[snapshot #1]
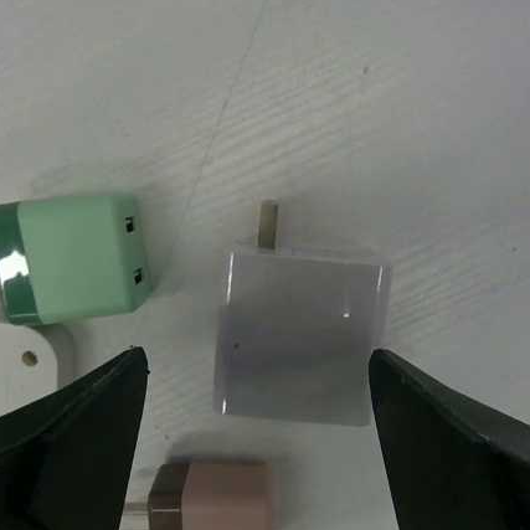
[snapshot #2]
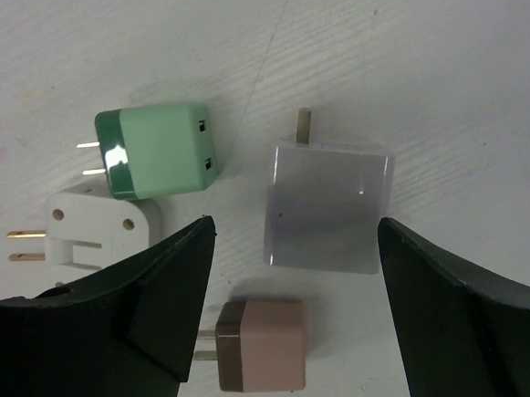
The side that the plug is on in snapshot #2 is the left.
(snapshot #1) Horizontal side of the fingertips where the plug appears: left
